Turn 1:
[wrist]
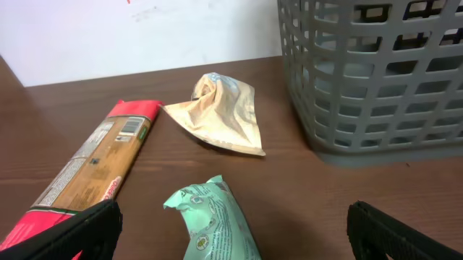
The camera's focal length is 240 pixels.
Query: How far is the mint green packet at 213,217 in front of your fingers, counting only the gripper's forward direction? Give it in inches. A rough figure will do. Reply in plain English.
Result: Looks like 3 inches.
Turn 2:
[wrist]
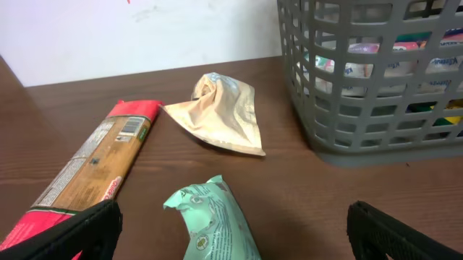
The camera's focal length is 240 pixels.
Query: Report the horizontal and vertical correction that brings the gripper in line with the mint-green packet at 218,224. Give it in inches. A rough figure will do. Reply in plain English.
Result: Shift it 1 inch to the left and 4 inches down.
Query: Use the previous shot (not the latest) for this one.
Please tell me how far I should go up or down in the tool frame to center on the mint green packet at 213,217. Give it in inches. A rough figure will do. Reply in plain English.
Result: Go 4 inches down.
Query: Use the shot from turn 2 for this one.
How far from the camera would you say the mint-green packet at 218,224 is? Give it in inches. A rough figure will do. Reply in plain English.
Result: Depth: 8 inches.
